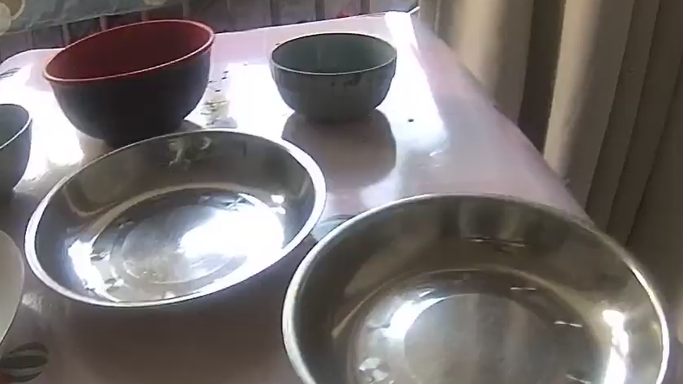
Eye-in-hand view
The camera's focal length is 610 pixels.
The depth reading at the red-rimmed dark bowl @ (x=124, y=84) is 432 mm.
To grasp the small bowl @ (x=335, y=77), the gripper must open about 100 mm.
